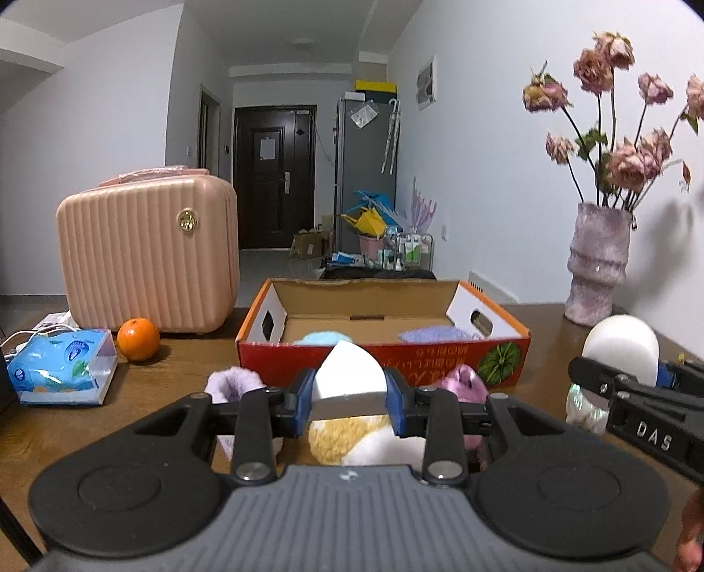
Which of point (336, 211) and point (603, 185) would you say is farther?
point (336, 211)

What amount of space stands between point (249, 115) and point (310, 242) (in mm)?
2134

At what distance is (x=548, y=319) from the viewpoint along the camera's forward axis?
575mm

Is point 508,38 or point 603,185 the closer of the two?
point 603,185

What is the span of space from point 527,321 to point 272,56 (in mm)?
4425

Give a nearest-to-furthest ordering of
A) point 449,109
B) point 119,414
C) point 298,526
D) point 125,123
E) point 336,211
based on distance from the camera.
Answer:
point 298,526, point 119,414, point 449,109, point 125,123, point 336,211

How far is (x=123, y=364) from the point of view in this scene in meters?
0.370

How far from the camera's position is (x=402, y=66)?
246.9 cm

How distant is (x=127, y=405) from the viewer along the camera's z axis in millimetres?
293

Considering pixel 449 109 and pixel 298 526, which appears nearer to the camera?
pixel 298 526

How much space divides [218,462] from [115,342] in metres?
0.317

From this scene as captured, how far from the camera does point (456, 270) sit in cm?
175.2

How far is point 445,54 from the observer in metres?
1.582

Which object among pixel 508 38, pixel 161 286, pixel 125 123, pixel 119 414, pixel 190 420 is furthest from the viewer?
pixel 125 123

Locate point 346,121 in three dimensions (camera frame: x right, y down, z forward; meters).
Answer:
(-0.040, -1.578, 2.712)

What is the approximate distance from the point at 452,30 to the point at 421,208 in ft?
4.226

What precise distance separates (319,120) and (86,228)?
4.544 m

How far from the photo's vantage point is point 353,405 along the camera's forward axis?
0.428 ft

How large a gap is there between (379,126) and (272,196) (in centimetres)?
226.5

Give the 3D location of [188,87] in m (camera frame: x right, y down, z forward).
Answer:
(-1.529, -1.951, 2.372)

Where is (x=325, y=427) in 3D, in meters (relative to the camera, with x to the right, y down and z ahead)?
(-0.019, 0.099, 0.232)

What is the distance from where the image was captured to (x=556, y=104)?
1.103 feet

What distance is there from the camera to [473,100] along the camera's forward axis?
4.516 feet
